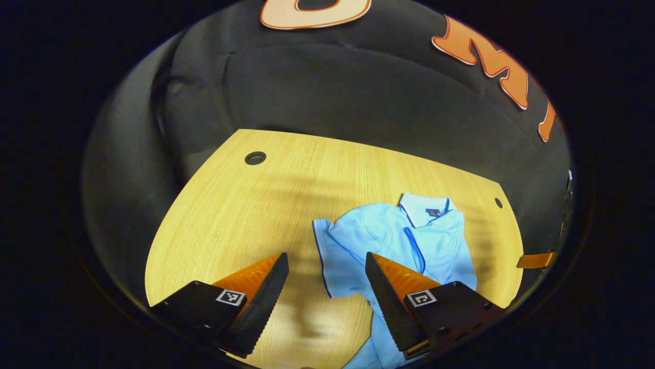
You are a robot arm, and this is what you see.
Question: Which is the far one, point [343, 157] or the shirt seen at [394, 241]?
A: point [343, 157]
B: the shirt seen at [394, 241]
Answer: A

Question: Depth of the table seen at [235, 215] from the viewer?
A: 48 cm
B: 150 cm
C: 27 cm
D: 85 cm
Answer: C

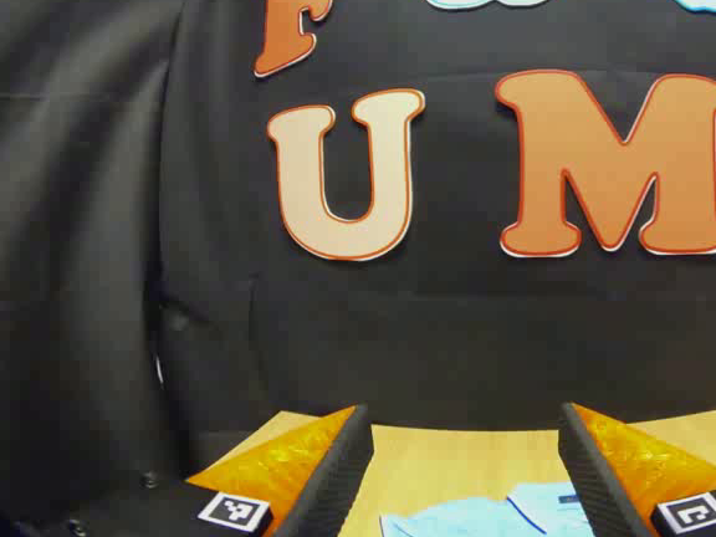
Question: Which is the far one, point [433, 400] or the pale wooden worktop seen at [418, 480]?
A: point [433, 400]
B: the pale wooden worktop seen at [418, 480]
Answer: A

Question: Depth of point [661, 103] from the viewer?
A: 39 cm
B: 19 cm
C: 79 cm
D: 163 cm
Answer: A

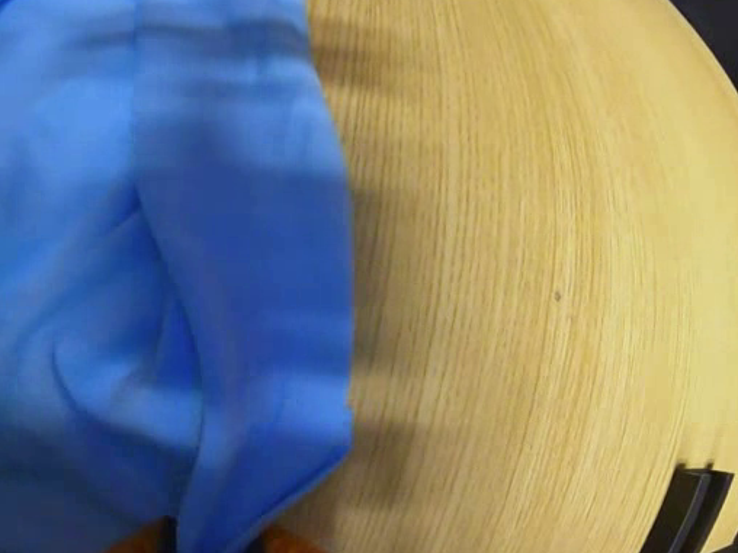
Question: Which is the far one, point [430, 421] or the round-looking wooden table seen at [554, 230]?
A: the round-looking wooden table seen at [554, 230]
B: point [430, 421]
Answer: A

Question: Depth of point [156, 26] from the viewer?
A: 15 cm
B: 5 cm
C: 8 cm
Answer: A

